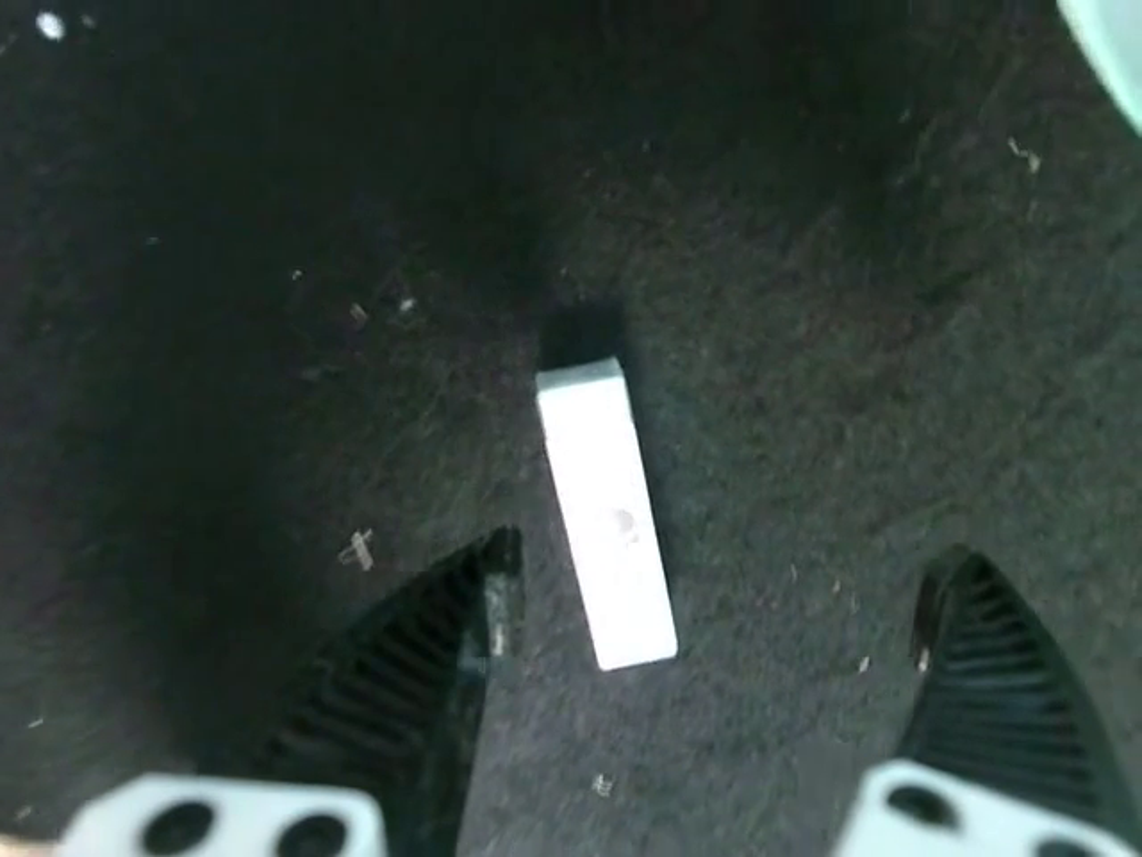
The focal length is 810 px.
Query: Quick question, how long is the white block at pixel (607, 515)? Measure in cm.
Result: 6.7 centimeters
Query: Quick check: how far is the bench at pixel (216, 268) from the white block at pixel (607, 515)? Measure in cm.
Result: 9.1 centimeters
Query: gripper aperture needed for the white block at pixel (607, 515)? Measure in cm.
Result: 1.8 centimeters
